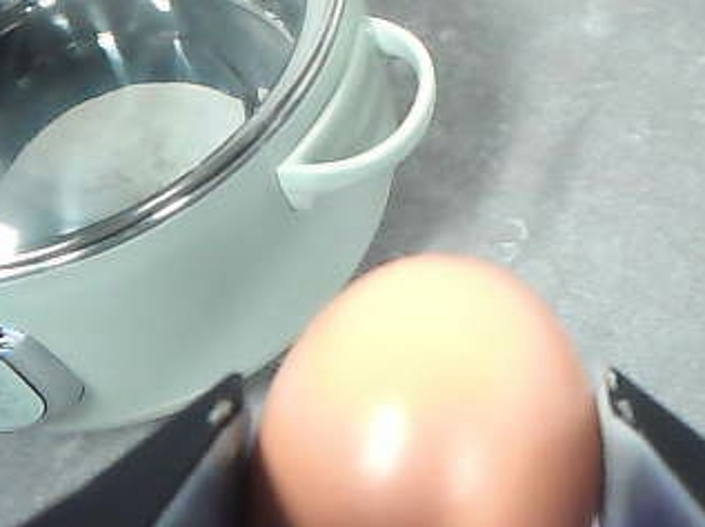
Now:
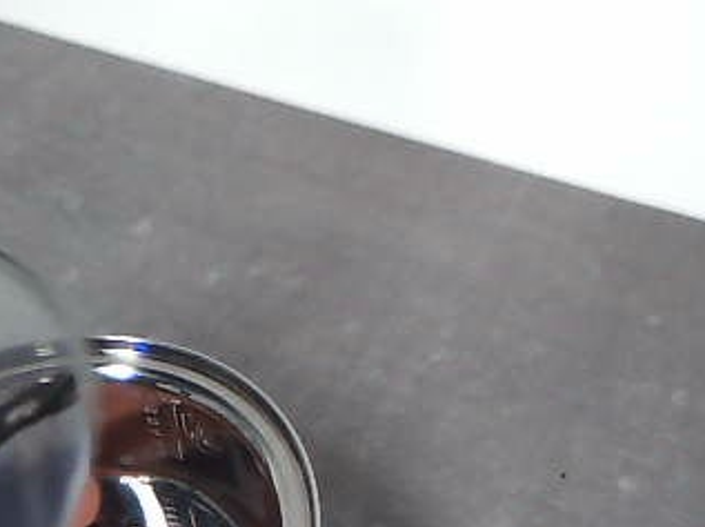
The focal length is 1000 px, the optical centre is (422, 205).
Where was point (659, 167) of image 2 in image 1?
out of view
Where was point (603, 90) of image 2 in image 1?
out of view
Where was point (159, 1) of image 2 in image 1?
out of view
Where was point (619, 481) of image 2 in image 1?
out of view
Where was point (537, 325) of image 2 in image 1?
out of view
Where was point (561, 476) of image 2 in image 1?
out of view
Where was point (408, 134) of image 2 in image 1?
out of view
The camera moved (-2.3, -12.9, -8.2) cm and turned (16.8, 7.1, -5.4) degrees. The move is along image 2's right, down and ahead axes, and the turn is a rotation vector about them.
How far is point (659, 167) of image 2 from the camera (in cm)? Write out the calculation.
Same point in image 1: out of view, so can't triangulate
Depth ≈ 81.3 cm
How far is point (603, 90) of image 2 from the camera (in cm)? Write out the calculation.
Same point in image 1: out of view, so can't triangulate
Depth ≈ 79.1 cm
